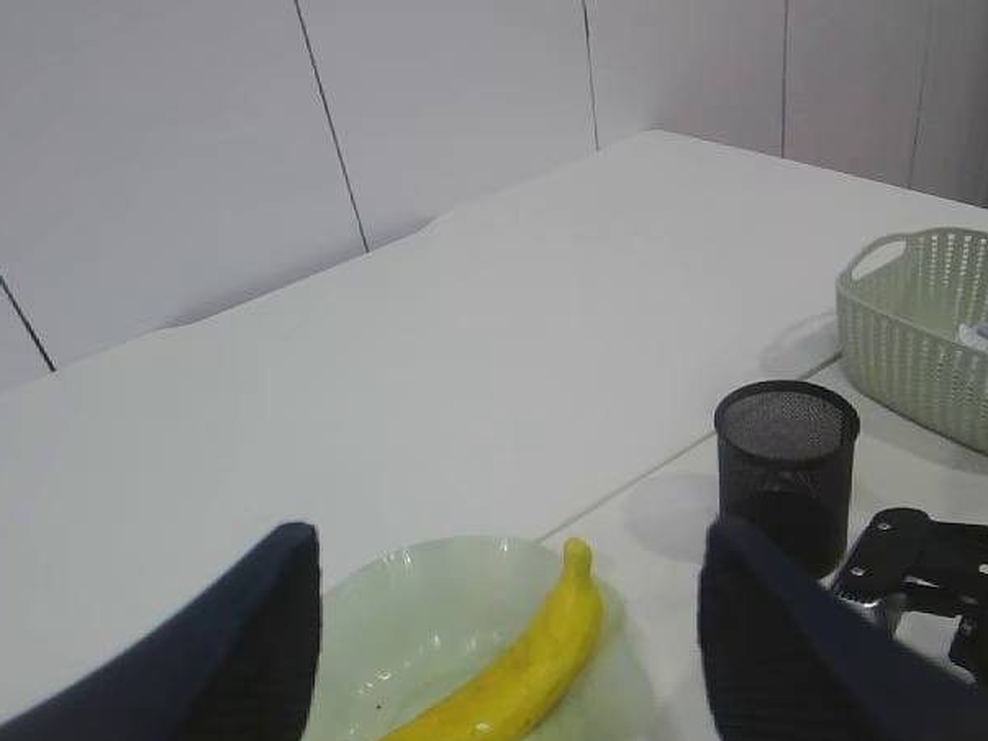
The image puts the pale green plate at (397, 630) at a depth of 50.9 cm.
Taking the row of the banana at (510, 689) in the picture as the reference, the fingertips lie above it.
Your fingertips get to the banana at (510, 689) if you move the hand 0.5 cm right, 25.7 cm down and 25.5 cm forward.
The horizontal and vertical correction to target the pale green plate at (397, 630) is 6.6 cm left and 26.6 cm down.
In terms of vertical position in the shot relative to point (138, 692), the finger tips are further up.
